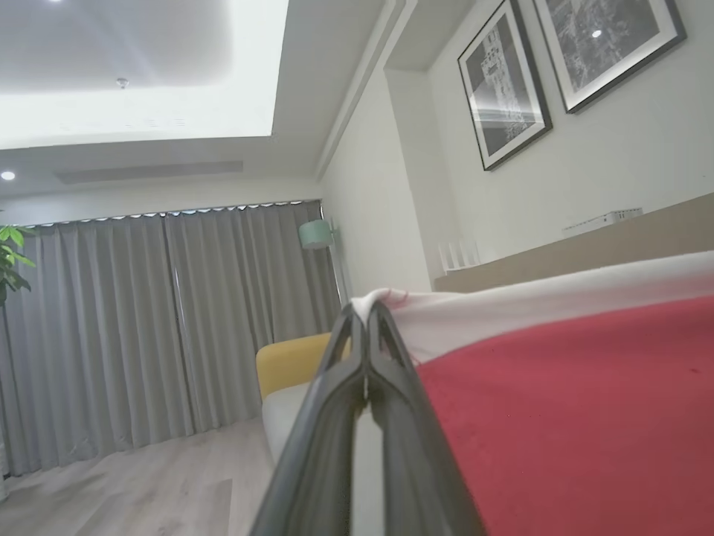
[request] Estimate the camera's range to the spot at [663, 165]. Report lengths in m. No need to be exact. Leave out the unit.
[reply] 1.1
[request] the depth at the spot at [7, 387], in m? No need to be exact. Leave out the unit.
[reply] 2.9
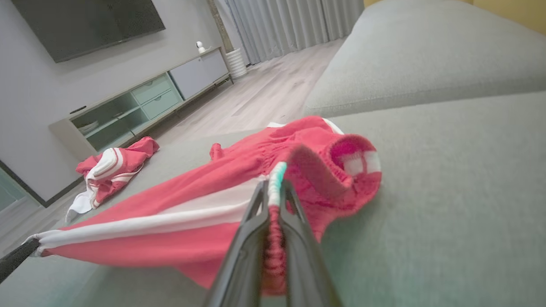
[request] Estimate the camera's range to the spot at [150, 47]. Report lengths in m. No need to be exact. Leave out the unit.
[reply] 2.5
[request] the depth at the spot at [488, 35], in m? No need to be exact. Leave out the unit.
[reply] 0.5
